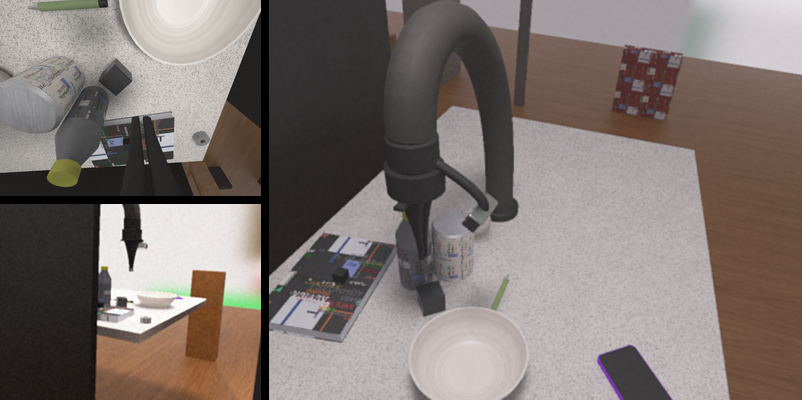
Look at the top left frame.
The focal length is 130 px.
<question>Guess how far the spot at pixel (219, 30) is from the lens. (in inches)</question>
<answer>approx. 7.2 in</answer>
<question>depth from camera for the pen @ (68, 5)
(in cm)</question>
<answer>approx. 17.5 cm</answer>
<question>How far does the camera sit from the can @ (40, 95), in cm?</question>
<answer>approx. 13.4 cm</answer>
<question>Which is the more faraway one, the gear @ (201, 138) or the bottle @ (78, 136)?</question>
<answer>the gear</answer>
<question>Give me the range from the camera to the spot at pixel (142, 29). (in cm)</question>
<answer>approx. 18.2 cm</answer>
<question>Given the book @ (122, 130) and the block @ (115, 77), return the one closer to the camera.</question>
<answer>the block</answer>
